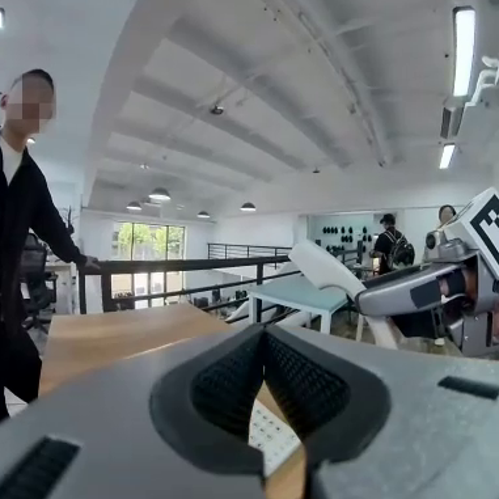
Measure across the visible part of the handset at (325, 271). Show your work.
Physical size: about 3.6 cm
Endpoints: (314, 285), (336, 259)
Size in the image = sqrt((336 - 314)^2 + (285 - 259)^2) = 34 px
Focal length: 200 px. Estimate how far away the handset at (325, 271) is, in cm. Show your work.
Depth = focal length * physical size / size in the image = 200 * 3.6 / 34 = 21.2 cm
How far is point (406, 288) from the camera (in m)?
0.148
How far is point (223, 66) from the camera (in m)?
2.198
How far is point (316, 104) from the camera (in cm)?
306.2
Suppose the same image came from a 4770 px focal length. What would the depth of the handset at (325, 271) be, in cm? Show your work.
Depth = focal length * physical size / size in the image = 4770 * 3.6 / 34 = 505.1 cm
